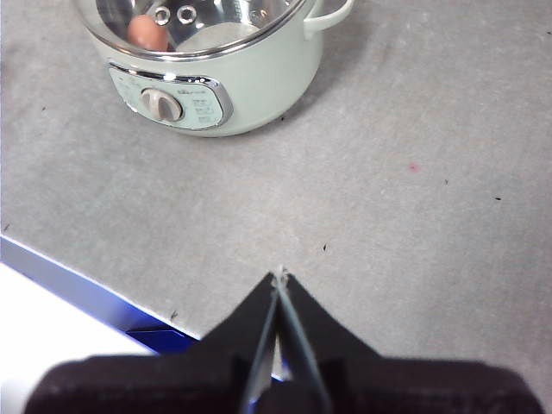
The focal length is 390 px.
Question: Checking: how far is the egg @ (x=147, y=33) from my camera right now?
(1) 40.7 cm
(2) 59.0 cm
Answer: 1

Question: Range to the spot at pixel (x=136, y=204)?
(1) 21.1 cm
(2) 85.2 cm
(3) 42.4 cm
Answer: 3

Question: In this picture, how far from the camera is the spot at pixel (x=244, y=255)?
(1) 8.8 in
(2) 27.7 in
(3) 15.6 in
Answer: 3

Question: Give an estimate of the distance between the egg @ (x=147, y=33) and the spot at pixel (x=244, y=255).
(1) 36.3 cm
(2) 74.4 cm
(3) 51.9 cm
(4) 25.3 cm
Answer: 4

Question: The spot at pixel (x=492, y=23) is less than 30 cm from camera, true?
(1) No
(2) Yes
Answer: 1

